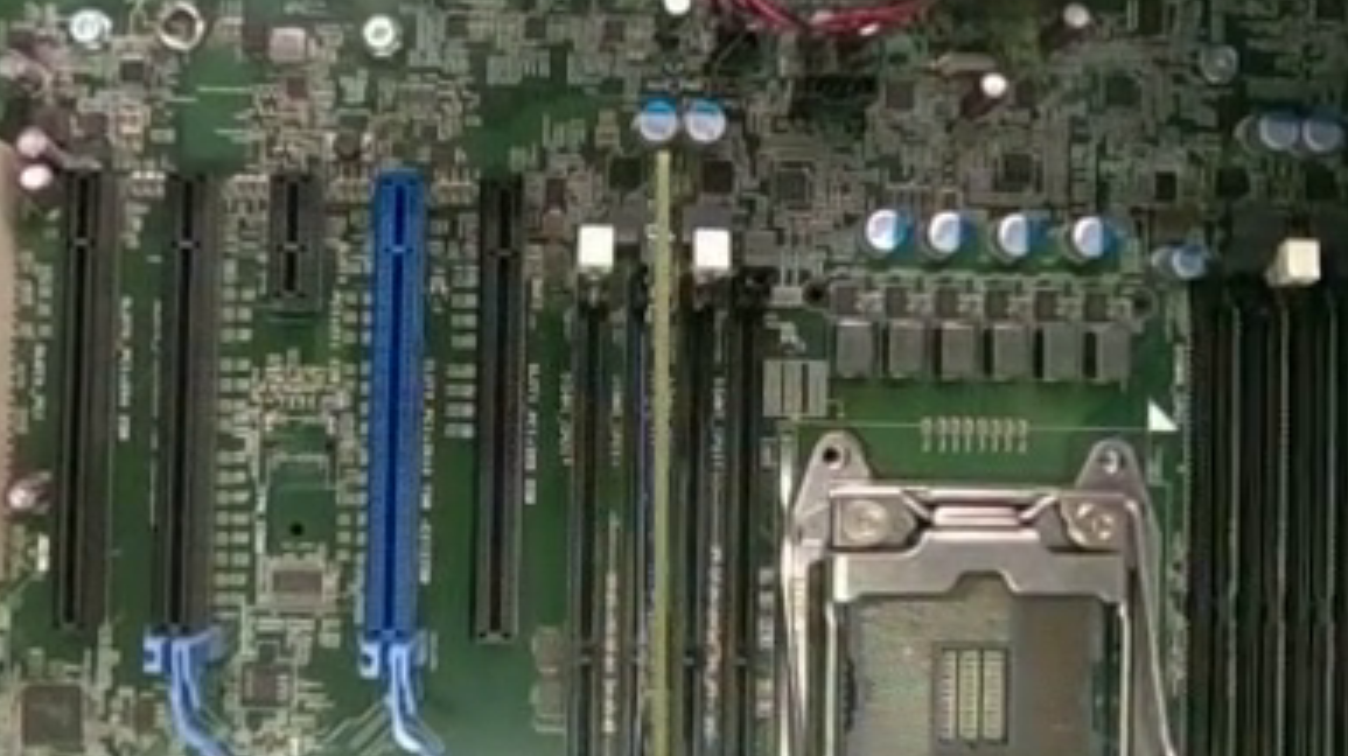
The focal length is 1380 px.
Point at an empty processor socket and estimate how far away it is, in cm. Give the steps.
Position in the image: (968, 684)
Edge pixels: (817, 677), (1157, 677)
Size in pixels = 1157 - 817 = 340 px
True size ≈ 6.9 cm
Depth = focal length × true size / size in pixels = 1380 × 6.9 / 340 = 28.0 cm
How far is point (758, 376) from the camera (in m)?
0.276
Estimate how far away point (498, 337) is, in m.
0.274
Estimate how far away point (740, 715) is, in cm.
27.3
